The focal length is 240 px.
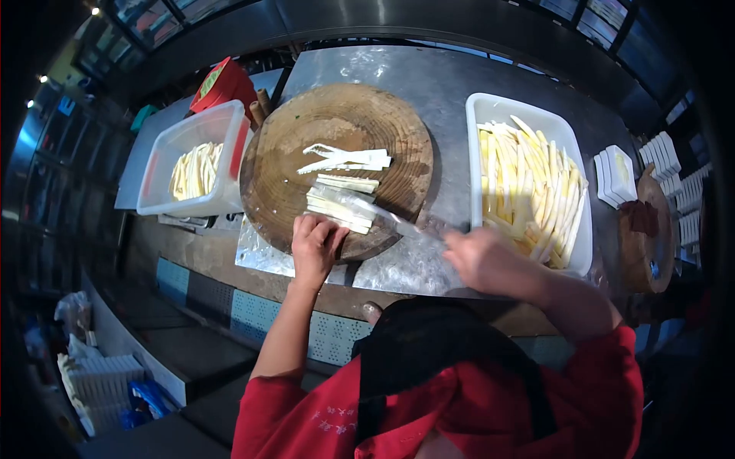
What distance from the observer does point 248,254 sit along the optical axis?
1.786ft

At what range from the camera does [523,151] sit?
396 millimetres

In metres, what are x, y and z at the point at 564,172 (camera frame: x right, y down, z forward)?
(0.415, -0.120, 0.329)

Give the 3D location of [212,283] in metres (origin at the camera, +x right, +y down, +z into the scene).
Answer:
(-1.002, 0.354, 1.347)

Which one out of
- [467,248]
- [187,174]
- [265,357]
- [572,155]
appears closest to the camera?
[467,248]

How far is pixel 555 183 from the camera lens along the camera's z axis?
0.342 m

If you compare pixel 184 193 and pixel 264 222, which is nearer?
pixel 264 222

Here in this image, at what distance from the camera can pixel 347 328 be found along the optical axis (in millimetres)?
1189

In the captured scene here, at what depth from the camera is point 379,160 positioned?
41.6cm

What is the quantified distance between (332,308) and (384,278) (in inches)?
32.85

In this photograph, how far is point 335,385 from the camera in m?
0.222

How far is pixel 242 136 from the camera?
1.406 feet

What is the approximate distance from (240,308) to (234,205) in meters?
1.010

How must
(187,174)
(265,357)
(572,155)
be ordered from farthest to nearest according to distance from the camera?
(187,174) > (572,155) > (265,357)

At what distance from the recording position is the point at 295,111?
1.577 ft

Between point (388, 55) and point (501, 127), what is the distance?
1.434 ft

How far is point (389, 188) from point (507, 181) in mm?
252

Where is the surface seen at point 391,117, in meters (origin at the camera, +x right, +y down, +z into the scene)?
(0.067, -0.236, 0.445)

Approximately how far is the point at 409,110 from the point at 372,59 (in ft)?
1.160

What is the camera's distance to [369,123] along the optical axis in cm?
44.9

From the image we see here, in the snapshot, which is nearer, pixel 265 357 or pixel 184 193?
pixel 265 357

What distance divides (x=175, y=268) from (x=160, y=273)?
0.225 meters
